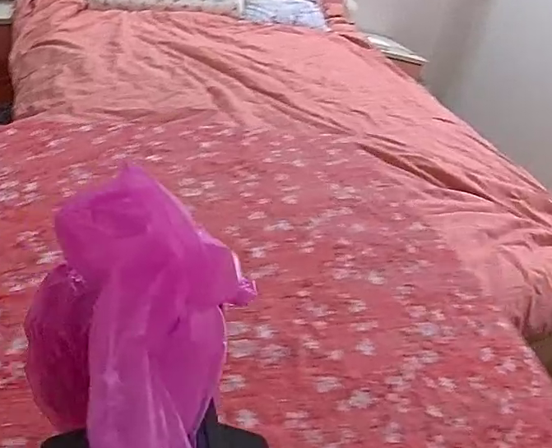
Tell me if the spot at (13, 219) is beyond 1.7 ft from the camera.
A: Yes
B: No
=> B
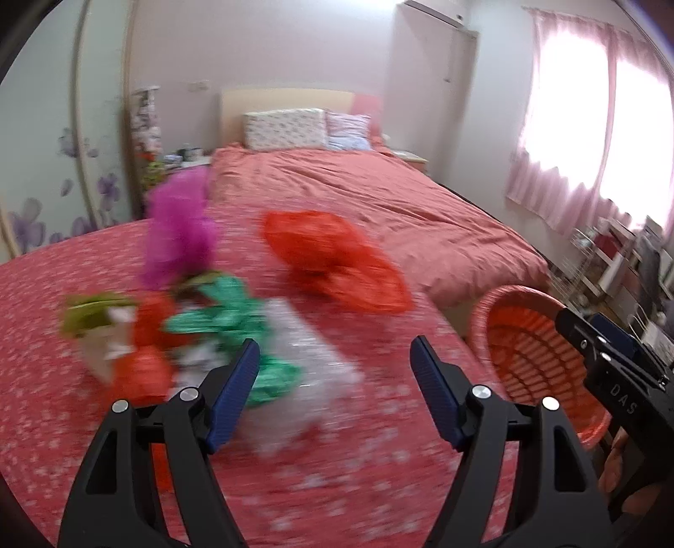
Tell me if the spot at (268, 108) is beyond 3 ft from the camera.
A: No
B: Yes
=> B
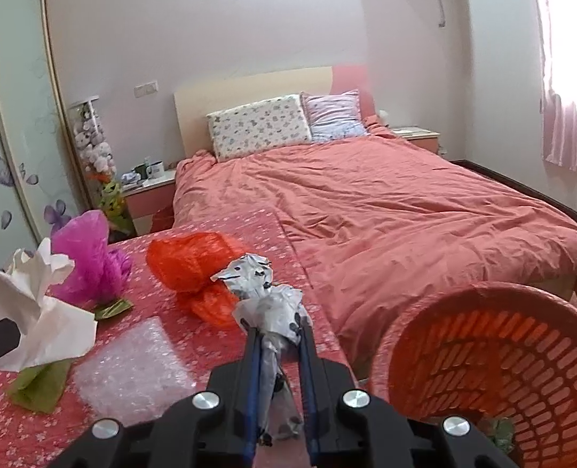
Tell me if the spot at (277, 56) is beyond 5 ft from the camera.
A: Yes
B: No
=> A
